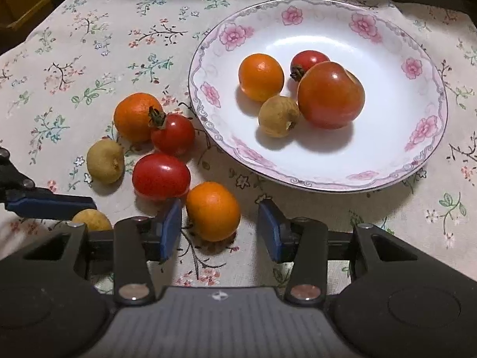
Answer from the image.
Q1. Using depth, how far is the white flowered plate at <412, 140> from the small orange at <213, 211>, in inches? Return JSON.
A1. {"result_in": 5}

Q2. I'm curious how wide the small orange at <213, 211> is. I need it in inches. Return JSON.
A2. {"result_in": 1}

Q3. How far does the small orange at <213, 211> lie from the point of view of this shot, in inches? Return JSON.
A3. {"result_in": 6}

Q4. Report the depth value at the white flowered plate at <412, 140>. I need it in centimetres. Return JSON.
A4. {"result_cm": 16}

